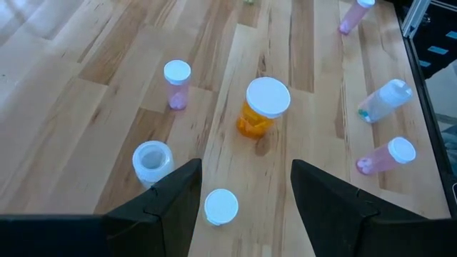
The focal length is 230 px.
Operator: If each object's y is its pixel distance from the top edge of the image, which is farther from zero, the pink medicine bottle located at [176, 68] or the small pink bottle located at [395, 153]?
Robot: the small pink bottle
Operator: Assuming the lens faces north, is the pink medicine bottle located at [176, 68] west or east of the orange bottle located at [267, 102]?
Robot: west
Operator: Would the small pink bottle located at [395, 153] survive a crop that discards the left half of the image?
Robot: yes
Operator: Suppose the orange bottle located at [267, 102] and the pink medicine bottle located at [176, 68] swapped spots. In the image, which side of the orange bottle located at [267, 102] would the pink medicine bottle located at [176, 68] then be on: right or left?
Robot: right
